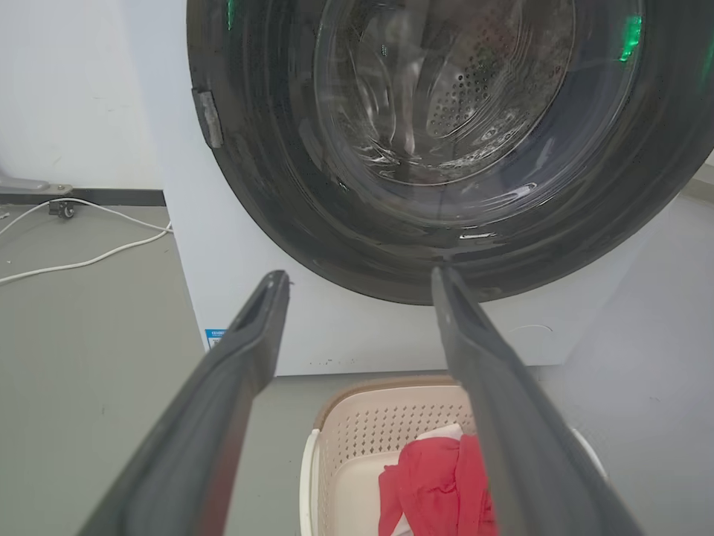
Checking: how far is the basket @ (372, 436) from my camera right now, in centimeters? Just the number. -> 51.5
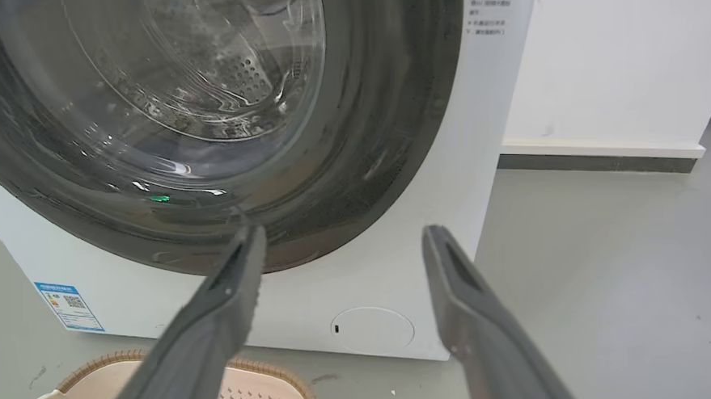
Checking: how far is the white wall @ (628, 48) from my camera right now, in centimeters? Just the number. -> 86.5
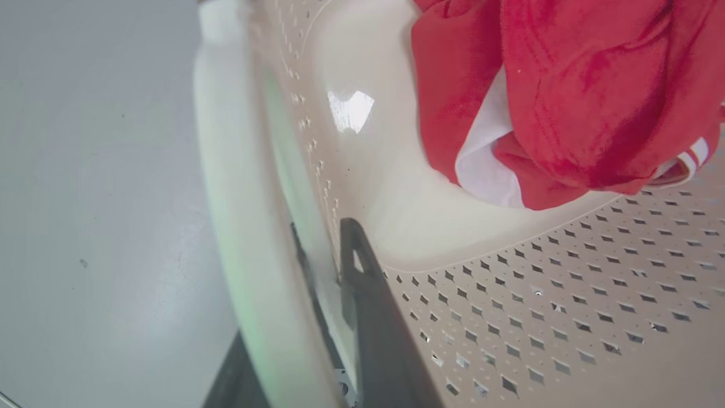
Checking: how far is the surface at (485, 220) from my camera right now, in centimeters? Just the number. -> 29.7
